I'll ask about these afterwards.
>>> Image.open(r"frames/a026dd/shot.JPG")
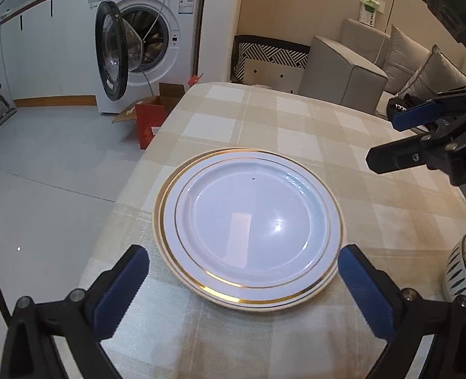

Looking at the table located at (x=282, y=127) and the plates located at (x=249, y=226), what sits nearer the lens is the plates.
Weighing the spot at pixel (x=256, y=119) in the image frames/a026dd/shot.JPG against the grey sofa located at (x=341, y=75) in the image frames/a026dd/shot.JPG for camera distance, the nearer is the spot at pixel (x=256, y=119) in the image frames/a026dd/shot.JPG.
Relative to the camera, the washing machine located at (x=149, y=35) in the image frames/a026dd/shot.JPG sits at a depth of 85 centimetres.
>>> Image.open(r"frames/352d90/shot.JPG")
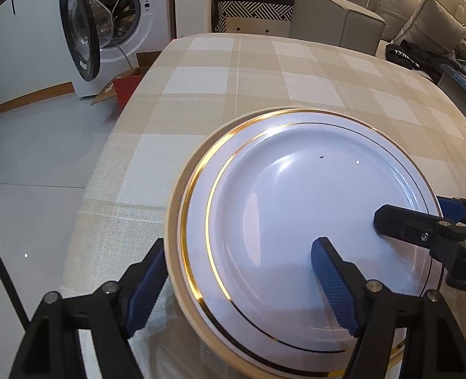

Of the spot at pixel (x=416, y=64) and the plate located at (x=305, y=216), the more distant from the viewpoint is the spot at pixel (x=416, y=64).
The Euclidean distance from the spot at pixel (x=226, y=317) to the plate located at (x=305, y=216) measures 8 centimetres.
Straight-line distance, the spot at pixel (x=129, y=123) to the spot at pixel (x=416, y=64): 118 centimetres.
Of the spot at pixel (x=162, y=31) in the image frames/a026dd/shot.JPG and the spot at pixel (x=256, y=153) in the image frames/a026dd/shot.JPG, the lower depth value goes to the spot at pixel (x=256, y=153) in the image frames/a026dd/shot.JPG.
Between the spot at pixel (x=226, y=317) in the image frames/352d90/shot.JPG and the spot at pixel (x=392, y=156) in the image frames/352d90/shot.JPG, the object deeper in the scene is the spot at pixel (x=392, y=156) in the image frames/352d90/shot.JPG.
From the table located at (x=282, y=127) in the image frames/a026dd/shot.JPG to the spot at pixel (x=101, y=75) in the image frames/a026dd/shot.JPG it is 102 centimetres.
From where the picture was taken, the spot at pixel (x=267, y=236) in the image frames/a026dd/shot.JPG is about 21 centimetres away.
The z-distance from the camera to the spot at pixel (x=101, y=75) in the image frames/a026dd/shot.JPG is 90 centimetres.
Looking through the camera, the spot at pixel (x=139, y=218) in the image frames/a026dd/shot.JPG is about 23 centimetres away.
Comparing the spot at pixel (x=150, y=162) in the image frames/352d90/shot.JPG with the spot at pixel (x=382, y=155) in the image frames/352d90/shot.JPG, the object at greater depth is the spot at pixel (x=150, y=162) in the image frames/352d90/shot.JPG.
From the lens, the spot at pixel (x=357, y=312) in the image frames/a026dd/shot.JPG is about 17 centimetres away.
